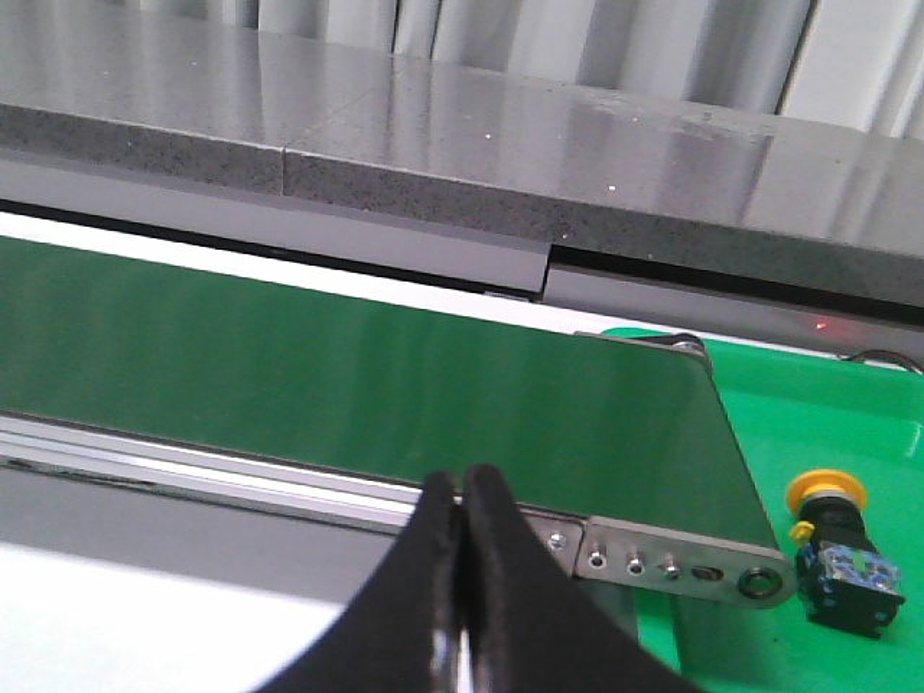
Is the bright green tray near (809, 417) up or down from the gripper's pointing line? Down
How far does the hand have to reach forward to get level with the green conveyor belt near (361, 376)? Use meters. Approx. 0.214 m
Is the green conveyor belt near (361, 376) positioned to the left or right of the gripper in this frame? Left
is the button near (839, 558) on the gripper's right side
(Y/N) Y
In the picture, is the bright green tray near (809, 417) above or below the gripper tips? Above
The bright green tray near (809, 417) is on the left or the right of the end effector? Right
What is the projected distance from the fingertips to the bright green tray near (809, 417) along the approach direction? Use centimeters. Approx. 34.3 cm
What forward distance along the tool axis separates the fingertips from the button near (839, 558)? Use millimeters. Approx. 177 mm
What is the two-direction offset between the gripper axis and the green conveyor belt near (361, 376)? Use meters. Left by 0.051 m / down by 0.070 m
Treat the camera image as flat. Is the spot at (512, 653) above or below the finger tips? Below
